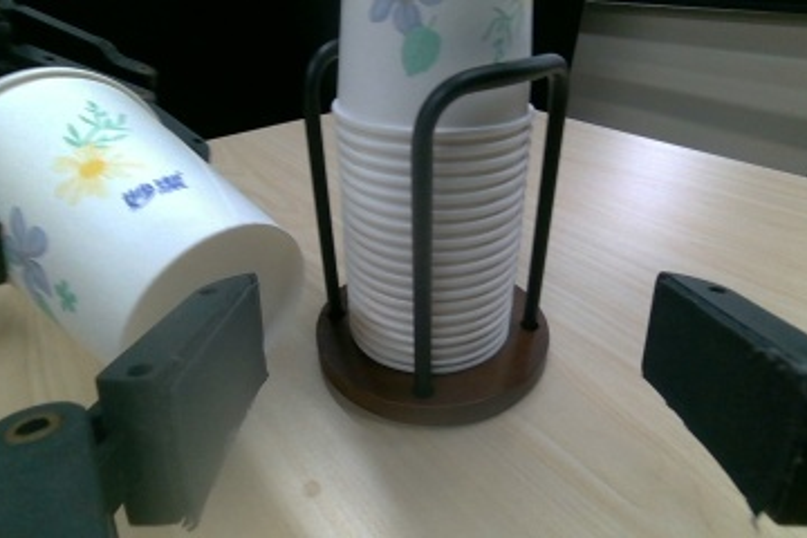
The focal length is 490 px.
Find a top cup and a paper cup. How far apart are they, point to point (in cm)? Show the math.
Top cup: at (413, 41), depth ~ 13.9 cm
Paper cup: at (131, 227), depth ~ 11.0 cm
Gap in the image plane ~ 8.5 cm
Depth gap = 13.9 - 11.0 = 2.9 cm
Total distance = sqrt(gap in the image plane**2 + depth gap**2) = sqrt(8.5**2 + 2.9**2) = 9.0 cm
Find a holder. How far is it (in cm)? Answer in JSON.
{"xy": [460, 397], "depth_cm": 18.7}
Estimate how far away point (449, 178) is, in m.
0.155
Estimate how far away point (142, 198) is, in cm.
11.4
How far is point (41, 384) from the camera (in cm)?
21.1
